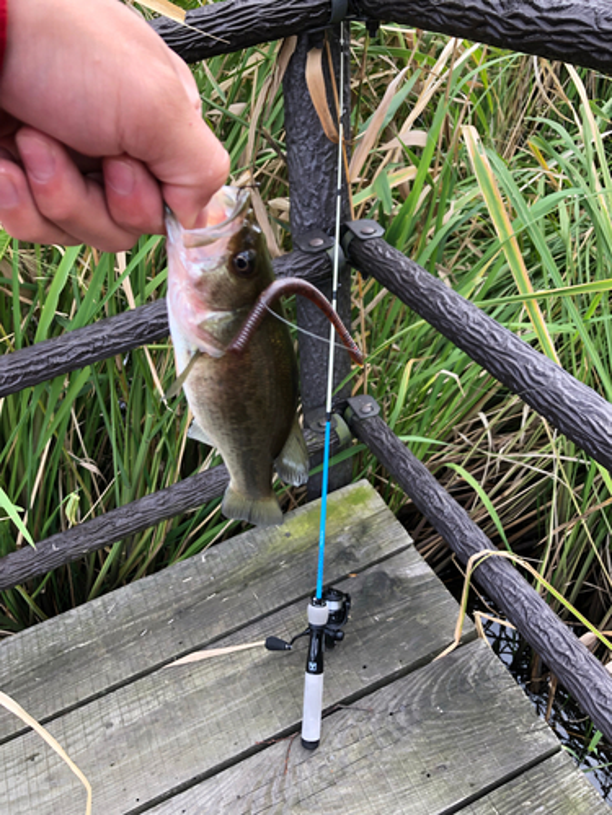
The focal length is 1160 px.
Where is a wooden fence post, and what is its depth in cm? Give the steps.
Position in the image: (310, 219)
Opposite edges: (307, 36), (330, 489)
Apparent span = √((330 - 307)² + (489 - 36)²) = 454 px
Physical span ≈ 74.3 cm
Distance = focal length · physical span / apparent span = 1160 · 74.3 / 454 = 189.8 cm
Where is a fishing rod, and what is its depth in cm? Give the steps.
Position in the image: (322, 599)
Opposite edges: (312, 745), (341, 22)
Apparent span = √((341 - 312)² + (745 - 22)²) = 724 px
Physical span ≈ 111.0 cm
Distance = focal length · physical span / apparent span = 1160 · 111.0 / 724 = 177.8 cm
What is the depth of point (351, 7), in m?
1.672
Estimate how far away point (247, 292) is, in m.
1.194
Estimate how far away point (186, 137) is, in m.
1.064
